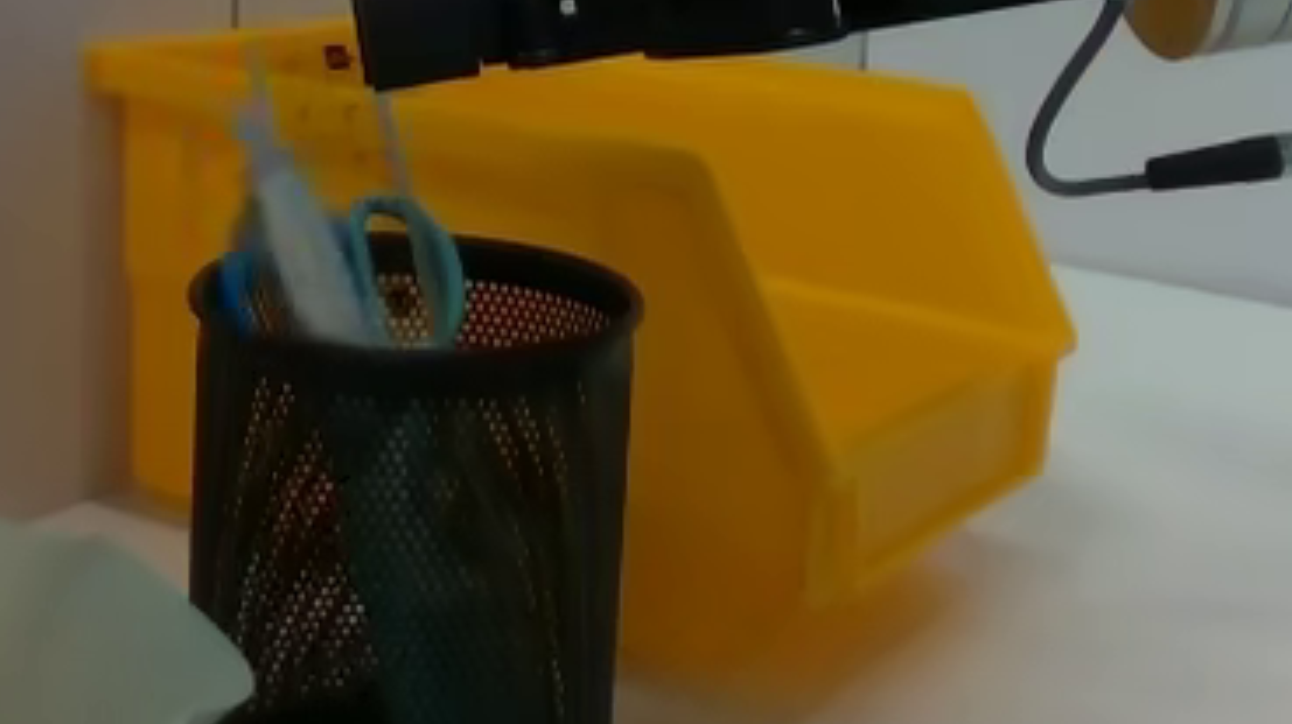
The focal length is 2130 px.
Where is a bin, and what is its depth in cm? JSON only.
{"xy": [807, 295], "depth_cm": 57.6}
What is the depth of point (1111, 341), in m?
0.786
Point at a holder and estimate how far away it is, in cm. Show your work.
Location: (411, 592)
Endpoints: (190, 580), (621, 580)
Apparent size = 621 - 190 = 431 px
Real size ≈ 7.7 cm
Distance from the camera = focal length × real size / apparent size = 2130 × 7.7 / 431 = 38.1 cm
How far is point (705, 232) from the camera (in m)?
0.445
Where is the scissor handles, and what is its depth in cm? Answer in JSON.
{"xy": [344, 260], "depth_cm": 39.8}
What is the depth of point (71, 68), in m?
0.535
